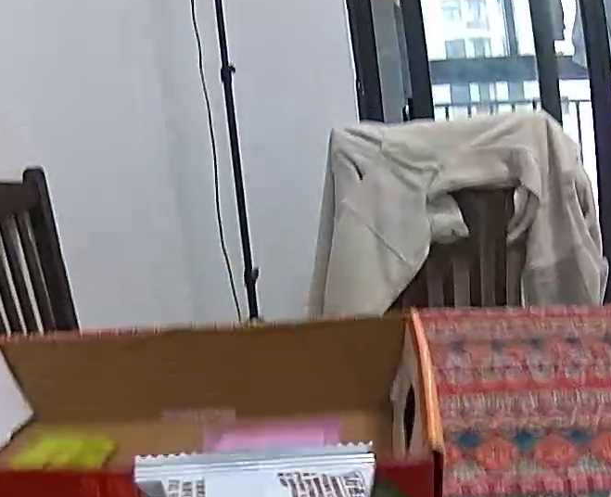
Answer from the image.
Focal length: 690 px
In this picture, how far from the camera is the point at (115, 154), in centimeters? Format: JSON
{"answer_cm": 173}
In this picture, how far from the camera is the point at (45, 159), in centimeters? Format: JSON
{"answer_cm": 139}
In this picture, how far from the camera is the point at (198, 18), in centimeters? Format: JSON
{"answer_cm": 181}
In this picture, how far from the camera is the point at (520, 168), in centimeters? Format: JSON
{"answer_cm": 120}
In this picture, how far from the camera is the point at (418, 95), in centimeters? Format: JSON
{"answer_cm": 204}
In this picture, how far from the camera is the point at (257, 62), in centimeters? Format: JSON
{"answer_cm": 193}
